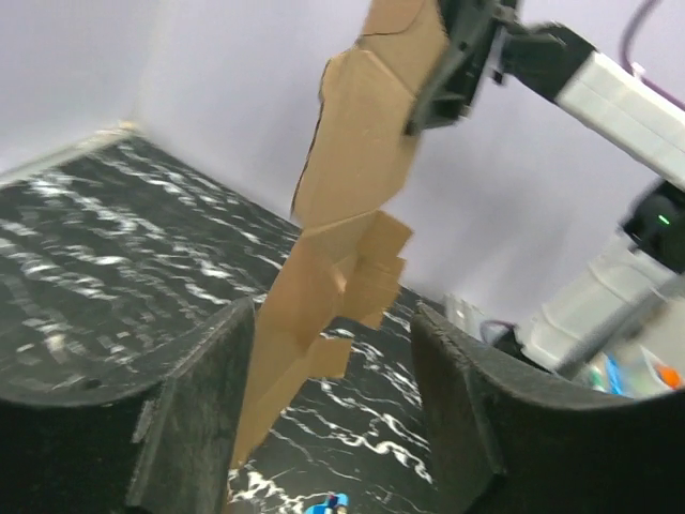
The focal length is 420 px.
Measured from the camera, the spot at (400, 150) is 0.32 metres away.
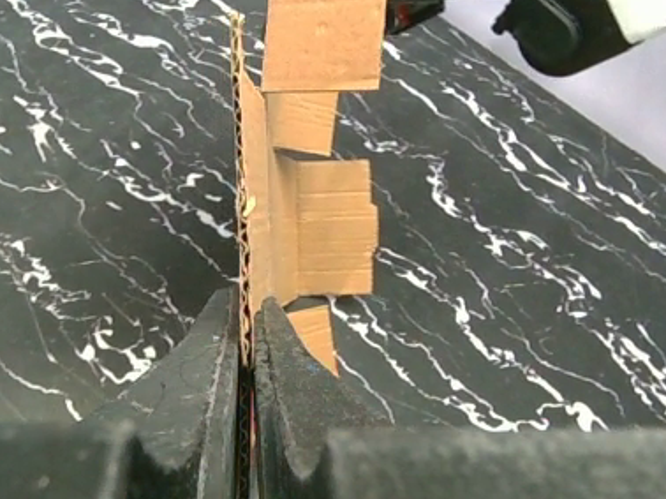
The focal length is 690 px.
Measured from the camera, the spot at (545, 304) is 0.52 metres away.
